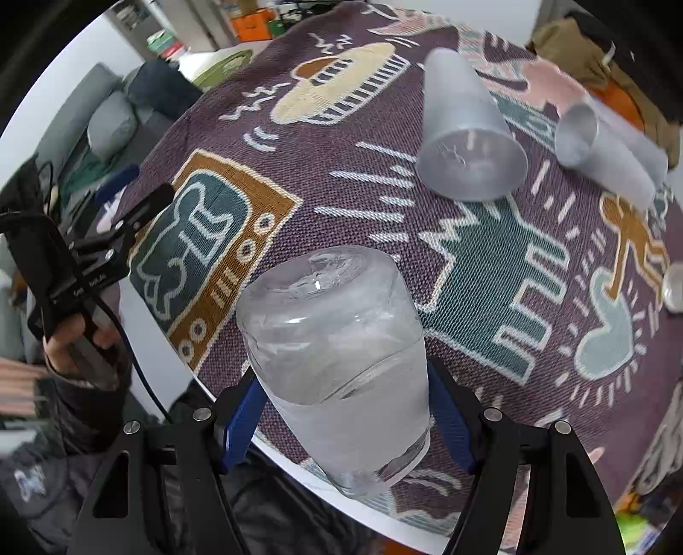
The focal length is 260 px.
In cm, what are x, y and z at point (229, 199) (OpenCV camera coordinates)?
(-11.6, -9.4, 23.3)

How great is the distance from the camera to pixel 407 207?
208 mm

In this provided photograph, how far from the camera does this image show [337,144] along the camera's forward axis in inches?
8.99

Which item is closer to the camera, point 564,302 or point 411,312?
point 411,312

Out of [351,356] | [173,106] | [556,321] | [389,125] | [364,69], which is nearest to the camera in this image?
[351,356]

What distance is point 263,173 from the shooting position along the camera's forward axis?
0.23 metres

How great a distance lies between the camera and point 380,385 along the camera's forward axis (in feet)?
0.25

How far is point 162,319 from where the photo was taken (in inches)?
8.79

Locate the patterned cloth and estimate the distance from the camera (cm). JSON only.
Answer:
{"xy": [491, 264], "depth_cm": 19.1}

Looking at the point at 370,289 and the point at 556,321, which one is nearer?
the point at 370,289

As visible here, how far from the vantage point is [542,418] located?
0.16 metres

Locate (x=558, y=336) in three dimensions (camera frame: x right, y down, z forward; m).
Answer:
(0.185, 0.037, 0.171)

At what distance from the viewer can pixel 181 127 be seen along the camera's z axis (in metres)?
0.23

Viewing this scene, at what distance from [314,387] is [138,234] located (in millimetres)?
313

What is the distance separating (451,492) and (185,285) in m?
0.31

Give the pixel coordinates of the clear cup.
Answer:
(337, 367)

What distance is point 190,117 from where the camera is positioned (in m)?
0.23

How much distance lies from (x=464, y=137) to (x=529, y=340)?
164 mm

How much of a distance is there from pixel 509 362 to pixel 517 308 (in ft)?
0.14
